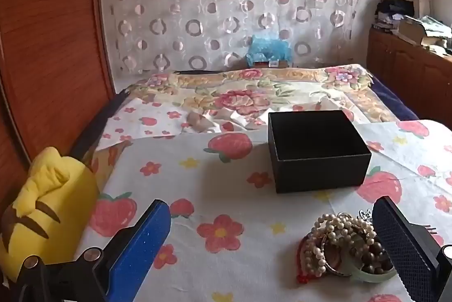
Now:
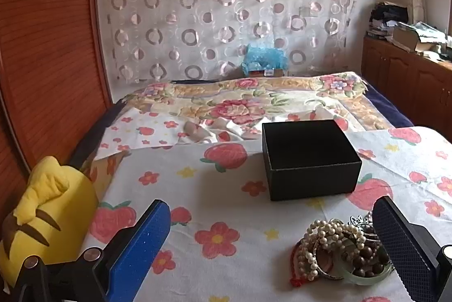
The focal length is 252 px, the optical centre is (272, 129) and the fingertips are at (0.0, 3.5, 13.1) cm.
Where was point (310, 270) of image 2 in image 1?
[317, 266]
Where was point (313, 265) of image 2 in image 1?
[321, 261]
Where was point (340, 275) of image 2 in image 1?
[348, 271]
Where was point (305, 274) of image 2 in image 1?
[312, 270]
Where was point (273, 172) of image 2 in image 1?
[279, 163]
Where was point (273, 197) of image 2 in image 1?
[279, 189]
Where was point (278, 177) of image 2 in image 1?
[285, 168]
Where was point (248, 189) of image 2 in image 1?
[254, 180]
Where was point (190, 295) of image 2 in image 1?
[193, 292]
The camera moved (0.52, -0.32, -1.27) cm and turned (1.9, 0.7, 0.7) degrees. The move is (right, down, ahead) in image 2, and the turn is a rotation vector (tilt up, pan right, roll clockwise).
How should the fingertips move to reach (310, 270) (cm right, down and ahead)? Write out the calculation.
Same point in image 1: (317, 266)
Lens distortion: too large to triangulate
Depth by eye ≈ 24.1 cm
Right of the camera ≈ 4.2 cm
Down from the camera ≈ 15.3 cm
Offset = (right, down, depth) - fingertips = (4.2, 15.3, 24.1) - (0.0, 3.5, 13.1) = (4.2, 11.8, 11.0) cm
Between the fingers? no
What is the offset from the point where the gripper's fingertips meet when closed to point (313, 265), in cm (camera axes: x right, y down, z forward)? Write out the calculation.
Same point in image 1: (321, 261)
Lens distortion: too large to triangulate
Depth by eye ≈ 22.9 cm
Right of the camera ≈ 4.2 cm
Down from the camera ≈ 13.8 cm
Offset = (right, down, depth) - fingertips = (4.2, 13.8, 22.9) - (0.0, 3.5, 13.1) = (4.2, 10.3, 9.8) cm
Between the fingers? no
